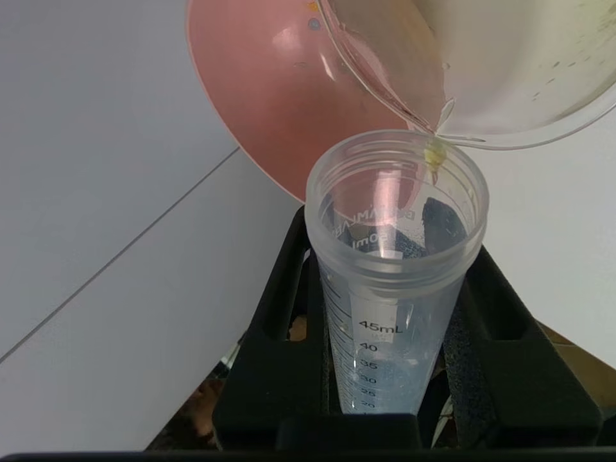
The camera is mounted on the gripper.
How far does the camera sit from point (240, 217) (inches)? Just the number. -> 20.3
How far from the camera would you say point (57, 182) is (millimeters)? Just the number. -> 292
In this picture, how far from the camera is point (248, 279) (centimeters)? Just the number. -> 63.0
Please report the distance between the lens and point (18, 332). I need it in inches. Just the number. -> 13.1
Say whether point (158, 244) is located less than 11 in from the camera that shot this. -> no
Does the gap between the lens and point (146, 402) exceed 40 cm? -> yes
